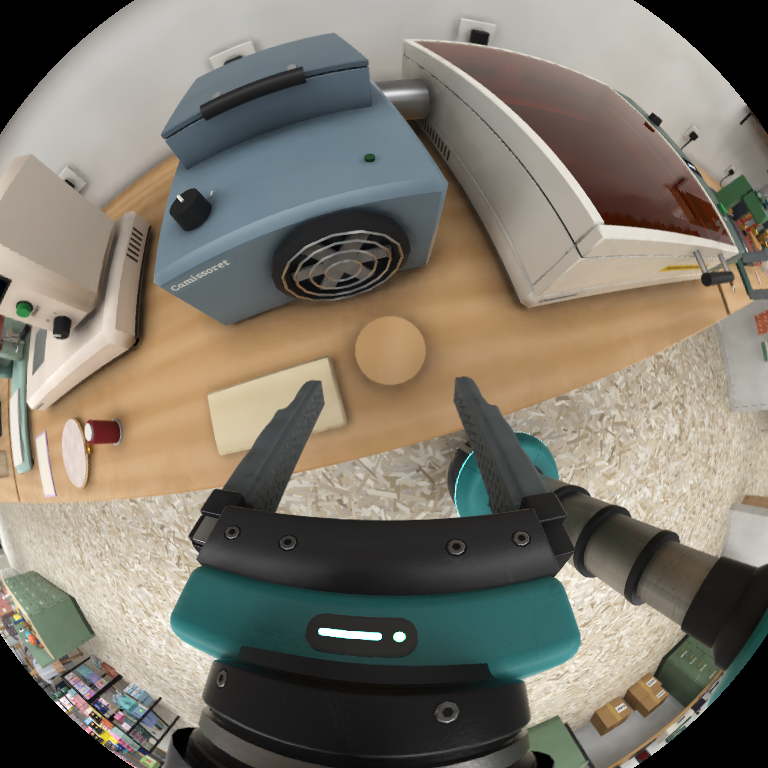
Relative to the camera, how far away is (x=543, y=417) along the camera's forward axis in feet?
3.672

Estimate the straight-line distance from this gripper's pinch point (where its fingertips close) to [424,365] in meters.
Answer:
0.108

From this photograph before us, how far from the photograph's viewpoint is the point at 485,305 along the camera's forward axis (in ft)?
0.898

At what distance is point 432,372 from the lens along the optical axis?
26.7 centimetres

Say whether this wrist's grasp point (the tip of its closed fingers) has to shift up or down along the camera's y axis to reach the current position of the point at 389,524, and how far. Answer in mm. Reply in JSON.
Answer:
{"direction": "down", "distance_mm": 28}

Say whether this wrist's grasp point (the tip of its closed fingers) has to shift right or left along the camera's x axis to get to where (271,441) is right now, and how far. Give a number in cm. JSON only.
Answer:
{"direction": "left", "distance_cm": 4.9}

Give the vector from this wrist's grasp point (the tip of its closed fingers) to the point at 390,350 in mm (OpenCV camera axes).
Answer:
(3, -33, 71)

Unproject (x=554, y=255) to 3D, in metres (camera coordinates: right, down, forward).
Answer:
(0.140, -0.106, 0.180)

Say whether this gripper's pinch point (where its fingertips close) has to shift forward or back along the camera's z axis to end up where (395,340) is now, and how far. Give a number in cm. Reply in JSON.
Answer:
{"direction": "forward", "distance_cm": 7.2}

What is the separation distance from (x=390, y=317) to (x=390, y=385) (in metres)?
0.061

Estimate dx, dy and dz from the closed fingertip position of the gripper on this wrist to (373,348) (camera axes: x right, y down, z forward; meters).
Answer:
(-0.012, -0.035, 0.072)

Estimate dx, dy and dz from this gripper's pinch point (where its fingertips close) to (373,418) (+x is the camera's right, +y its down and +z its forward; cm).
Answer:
(-1.3, 2.9, 9.5)

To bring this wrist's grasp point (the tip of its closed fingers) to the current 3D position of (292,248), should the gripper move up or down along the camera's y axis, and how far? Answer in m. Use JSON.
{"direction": "up", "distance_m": 0.096}

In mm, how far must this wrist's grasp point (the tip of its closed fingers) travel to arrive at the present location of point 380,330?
90

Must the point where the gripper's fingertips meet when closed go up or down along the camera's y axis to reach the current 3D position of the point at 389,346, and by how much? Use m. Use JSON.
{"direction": "up", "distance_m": 0.037}

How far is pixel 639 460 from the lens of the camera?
1.070 metres

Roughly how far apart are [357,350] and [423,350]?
0.058 meters

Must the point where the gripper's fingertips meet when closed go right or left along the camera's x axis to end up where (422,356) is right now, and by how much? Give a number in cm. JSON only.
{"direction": "right", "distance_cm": 3.1}

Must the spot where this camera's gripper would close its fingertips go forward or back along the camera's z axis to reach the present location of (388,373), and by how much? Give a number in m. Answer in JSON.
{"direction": "forward", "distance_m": 0.069}

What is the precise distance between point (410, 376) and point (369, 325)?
58 millimetres
